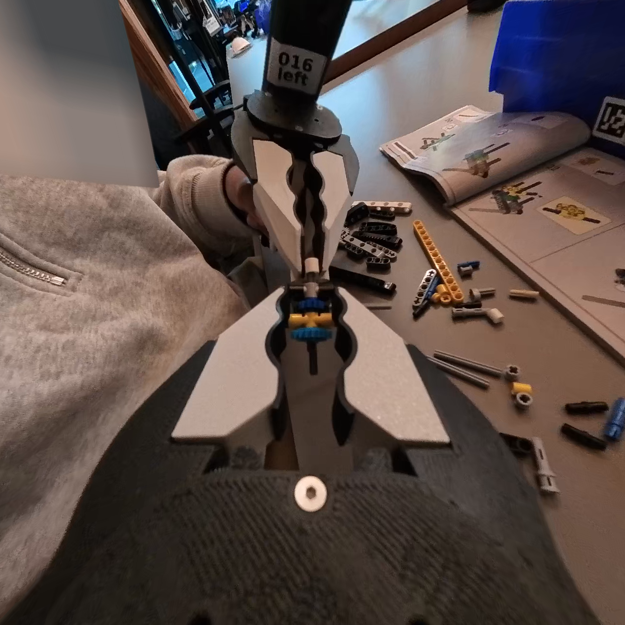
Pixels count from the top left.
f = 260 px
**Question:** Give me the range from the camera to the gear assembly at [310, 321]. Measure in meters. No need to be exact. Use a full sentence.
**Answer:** The picture puts the gear assembly at [310, 321] at a depth of 0.14 m.

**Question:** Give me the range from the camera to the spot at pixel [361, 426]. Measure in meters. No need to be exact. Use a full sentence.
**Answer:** The camera is separated from the spot at pixel [361, 426] by 0.07 m.

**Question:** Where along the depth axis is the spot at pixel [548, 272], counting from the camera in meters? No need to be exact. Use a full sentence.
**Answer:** The distance between the camera and the spot at pixel [548, 272] comes out to 0.19 m.

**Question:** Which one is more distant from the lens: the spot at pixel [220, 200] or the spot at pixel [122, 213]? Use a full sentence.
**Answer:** In terms of distance to the camera, between the spot at pixel [220, 200] and the spot at pixel [122, 213] the larger belongs to the spot at pixel [220, 200].

